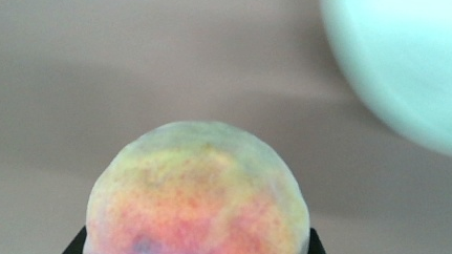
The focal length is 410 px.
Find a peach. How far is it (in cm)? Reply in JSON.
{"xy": [197, 208], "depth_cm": 10.7}
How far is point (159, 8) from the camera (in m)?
0.25
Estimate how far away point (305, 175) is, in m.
0.28
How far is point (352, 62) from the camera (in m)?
0.24
